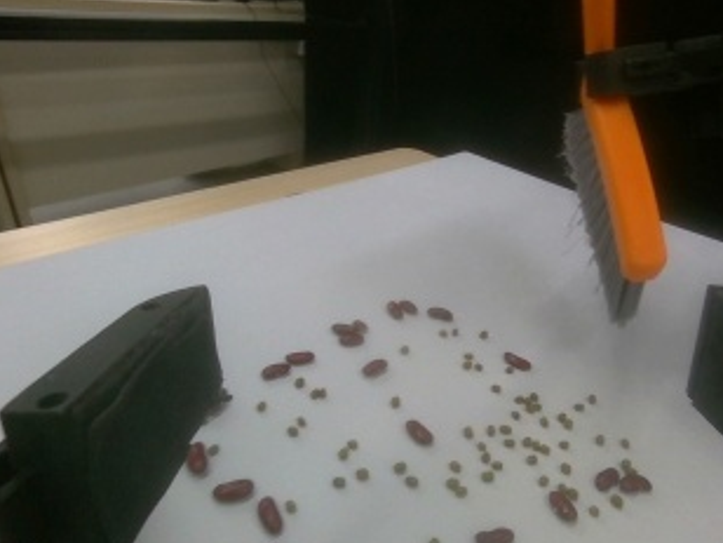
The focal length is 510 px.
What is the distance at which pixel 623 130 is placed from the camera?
25.4cm

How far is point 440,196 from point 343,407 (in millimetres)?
315

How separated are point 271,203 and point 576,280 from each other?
0.277 metres

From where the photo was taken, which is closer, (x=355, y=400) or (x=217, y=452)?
(x=217, y=452)

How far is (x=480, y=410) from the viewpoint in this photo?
0.884ft

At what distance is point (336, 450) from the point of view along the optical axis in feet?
0.797

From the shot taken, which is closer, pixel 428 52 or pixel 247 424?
pixel 247 424

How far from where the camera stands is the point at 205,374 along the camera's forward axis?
3.51 inches

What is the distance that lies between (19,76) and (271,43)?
0.658 m

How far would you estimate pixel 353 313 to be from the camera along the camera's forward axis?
340 millimetres

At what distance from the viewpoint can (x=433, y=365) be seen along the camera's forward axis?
0.299 m

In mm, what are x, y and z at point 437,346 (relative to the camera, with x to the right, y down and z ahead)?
(48, 47, 314)

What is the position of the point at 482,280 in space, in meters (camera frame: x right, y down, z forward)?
(0.094, 0.007, 0.387)

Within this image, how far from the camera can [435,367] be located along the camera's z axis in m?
0.296

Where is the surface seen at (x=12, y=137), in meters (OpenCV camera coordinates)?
(-0.827, -0.319, 1.277)

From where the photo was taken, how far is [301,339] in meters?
0.313

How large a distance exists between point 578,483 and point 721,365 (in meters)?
0.179

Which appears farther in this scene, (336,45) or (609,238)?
(336,45)

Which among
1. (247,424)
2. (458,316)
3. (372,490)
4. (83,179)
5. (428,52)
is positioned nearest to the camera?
(372,490)

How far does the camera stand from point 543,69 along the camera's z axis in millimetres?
932

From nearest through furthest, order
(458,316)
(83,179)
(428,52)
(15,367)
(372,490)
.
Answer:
(372,490), (15,367), (458,316), (428,52), (83,179)

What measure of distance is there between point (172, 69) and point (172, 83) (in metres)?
0.037

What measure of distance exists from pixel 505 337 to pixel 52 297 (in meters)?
0.289
